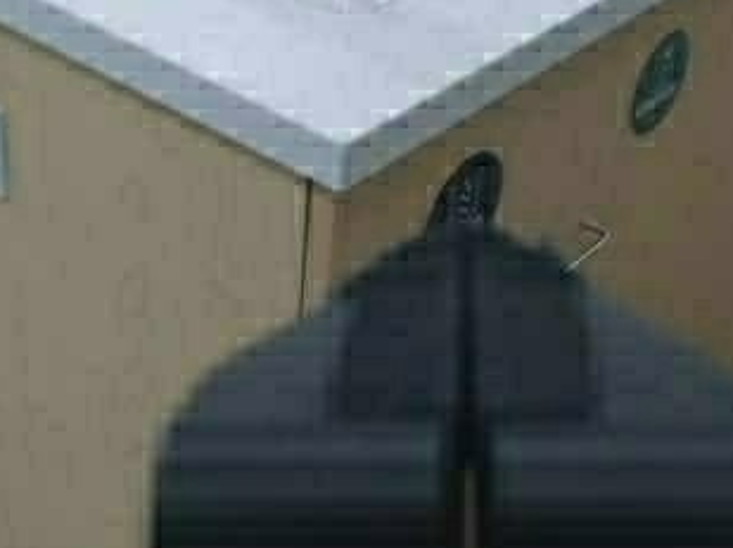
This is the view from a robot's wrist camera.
Tell me how far it is between point [10, 153] and point [238, 335]. (Unit: cm) Just the number.
22.3

How far is point [15, 250] from me, looking through this camera (cm)? Just the number.
117.9

Taking depth into account, what's the distance between point [188, 347] and point [15, 250] (cm)? Just the number.
17.5

Is point [188, 347] less than 60 centimeters out from the lens? True or false?
false

